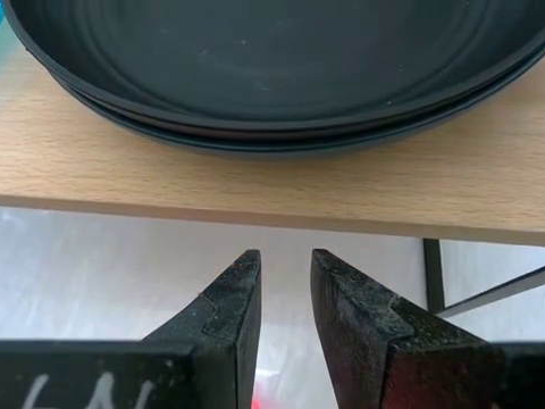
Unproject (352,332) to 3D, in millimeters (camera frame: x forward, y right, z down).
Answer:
(74, 16, 26)

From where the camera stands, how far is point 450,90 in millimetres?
97

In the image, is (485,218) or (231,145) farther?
(485,218)

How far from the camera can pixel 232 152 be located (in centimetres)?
10.1

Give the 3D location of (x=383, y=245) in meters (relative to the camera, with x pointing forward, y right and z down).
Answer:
(0.273, 0.080, 0.030)

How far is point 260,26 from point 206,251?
0.173 m

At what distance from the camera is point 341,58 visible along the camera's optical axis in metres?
0.142

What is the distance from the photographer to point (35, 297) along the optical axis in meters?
0.270

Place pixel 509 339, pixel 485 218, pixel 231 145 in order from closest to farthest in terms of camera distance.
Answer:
1. pixel 231 145
2. pixel 485 218
3. pixel 509 339

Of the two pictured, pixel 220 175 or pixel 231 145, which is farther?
pixel 220 175

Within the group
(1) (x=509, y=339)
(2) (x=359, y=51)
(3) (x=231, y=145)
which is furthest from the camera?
(1) (x=509, y=339)

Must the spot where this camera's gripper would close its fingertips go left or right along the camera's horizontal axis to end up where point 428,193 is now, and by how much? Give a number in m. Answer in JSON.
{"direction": "right", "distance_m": 0.048}

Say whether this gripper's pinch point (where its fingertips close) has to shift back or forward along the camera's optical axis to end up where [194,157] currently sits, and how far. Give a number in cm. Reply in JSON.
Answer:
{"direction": "forward", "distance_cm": 2.7}

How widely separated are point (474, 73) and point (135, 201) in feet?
0.392

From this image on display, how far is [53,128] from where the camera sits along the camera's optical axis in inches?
5.78

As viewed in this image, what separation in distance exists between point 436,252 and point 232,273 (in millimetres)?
219

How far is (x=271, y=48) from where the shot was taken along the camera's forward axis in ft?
0.481

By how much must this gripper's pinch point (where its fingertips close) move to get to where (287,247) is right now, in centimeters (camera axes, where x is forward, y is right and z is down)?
(16.6, 0.7, 1.2)

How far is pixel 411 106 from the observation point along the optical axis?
9.6 cm

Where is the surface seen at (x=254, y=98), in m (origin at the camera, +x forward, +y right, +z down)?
(0.132, -0.007, -0.038)

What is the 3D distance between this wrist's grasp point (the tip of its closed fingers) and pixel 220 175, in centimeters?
4.5

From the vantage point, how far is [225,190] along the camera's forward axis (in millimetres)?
130

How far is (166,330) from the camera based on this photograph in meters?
0.062

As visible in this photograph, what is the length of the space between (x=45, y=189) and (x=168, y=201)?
0.049 meters

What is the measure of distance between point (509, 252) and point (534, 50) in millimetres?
203

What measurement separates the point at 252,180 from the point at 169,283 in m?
0.168

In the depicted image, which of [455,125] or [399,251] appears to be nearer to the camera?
[455,125]
